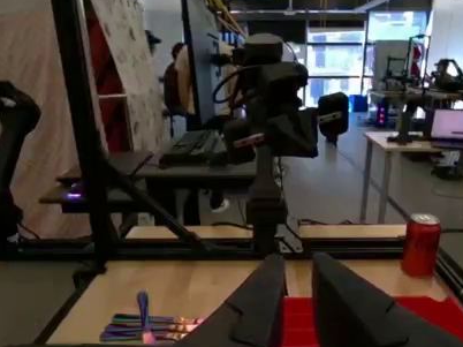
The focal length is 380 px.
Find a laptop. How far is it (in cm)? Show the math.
Location: (458, 125)
Endpoints: (459, 149), (461, 111)
Apparent size = √((461 - 459)² + (149 - 111)²) = 38 px
Actual size ≈ 24.8 cm
Depth = focal length × actual size / apparent size = 380 × 24.8 / 38 = 248.0 cm
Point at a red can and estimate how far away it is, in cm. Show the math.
Location: (423, 225)
Endpoints: (416, 275), (425, 215)
Apparent size = √((425 - 416)² + (275 - 215)²) = 61 px
Actual size ≈ 12.4 cm
Depth = focal length × actual size / apparent size = 380 × 12.4 / 61 = 77.2 cm
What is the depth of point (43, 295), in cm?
75.6
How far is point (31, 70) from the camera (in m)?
1.88
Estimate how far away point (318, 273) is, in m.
0.09
